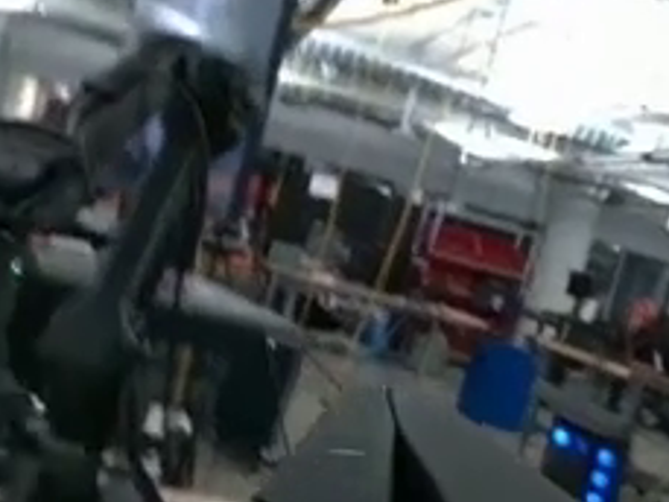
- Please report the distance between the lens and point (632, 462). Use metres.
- ~4.71 m
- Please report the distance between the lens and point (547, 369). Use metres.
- ~4.88 m
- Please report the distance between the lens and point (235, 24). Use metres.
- ~1.29 m
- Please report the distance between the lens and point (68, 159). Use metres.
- ~0.60 m
